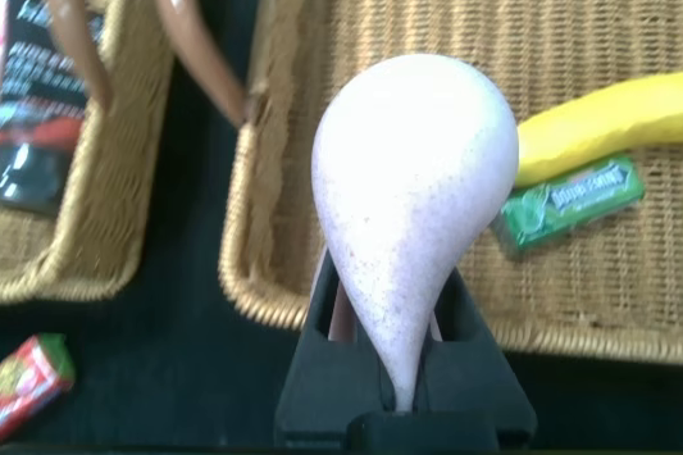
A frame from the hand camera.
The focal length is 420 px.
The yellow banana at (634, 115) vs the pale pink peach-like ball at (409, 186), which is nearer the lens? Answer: From the camera's viewpoint, the closer of the yellow banana at (634, 115) and the pale pink peach-like ball at (409, 186) is the pale pink peach-like ball.
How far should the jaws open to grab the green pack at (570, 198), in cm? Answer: Side to side, the width of the green pack at (570, 198) is about 2.8 centimeters.
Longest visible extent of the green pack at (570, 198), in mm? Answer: Physically, the green pack at (570, 198) is about 84 millimeters in length.
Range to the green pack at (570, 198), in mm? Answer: Measured from the camera, the green pack at (570, 198) is 232 millimeters away.
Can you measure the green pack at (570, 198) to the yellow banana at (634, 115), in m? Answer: The Euclidean distance from the green pack at (570, 198) to the yellow banana at (634, 115) measures 0.054 meters.
